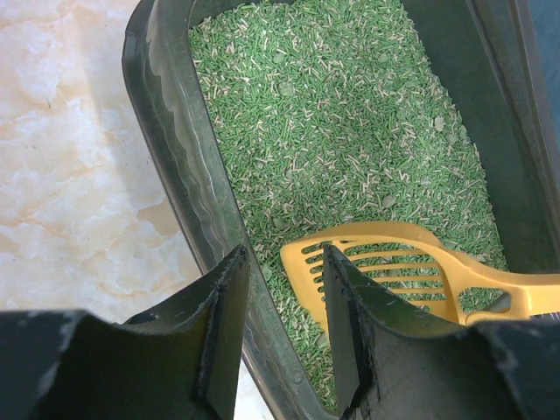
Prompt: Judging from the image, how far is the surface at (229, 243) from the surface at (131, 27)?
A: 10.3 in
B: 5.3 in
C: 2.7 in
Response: B

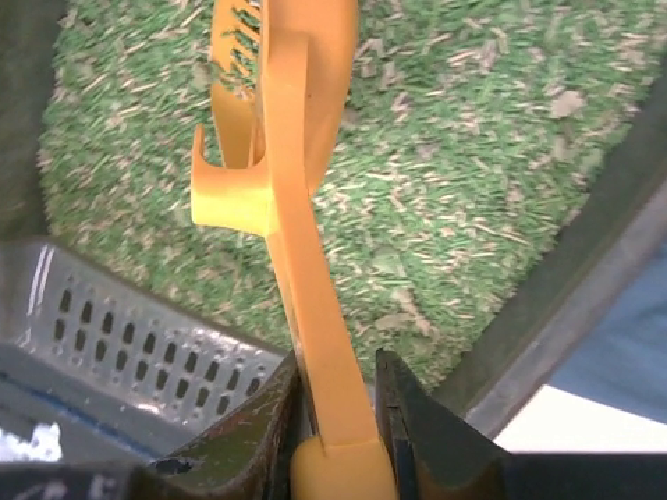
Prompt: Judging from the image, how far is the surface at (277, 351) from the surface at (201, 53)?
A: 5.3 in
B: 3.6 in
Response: A

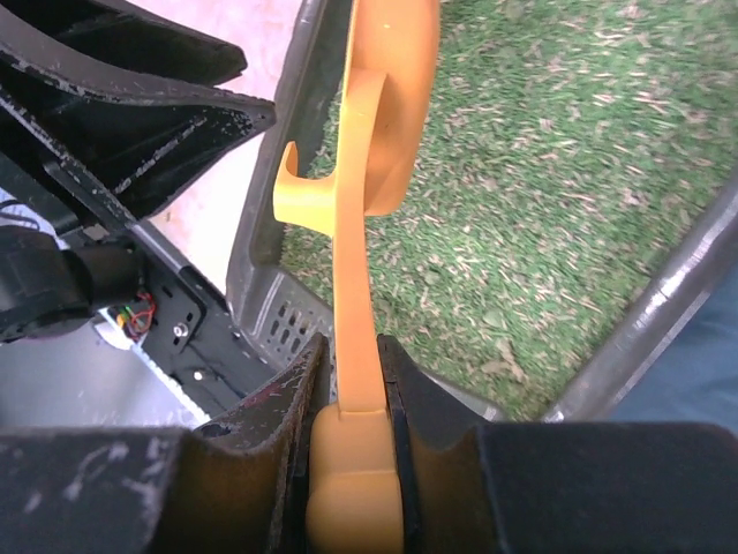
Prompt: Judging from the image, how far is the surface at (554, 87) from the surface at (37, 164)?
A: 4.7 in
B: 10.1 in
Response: B

